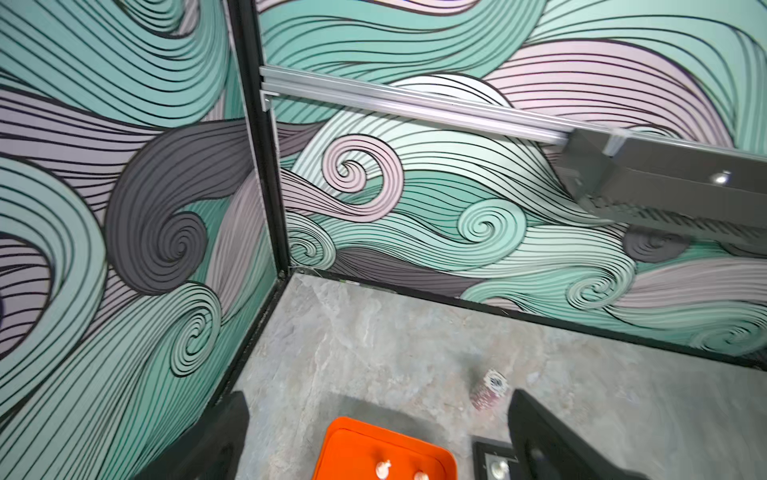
1. How far are the tips of the gripper jaws from the pinkish jar seen at (489, 390) (centimetres)? Round it. Tell me briefly.
Something like 42 cm.
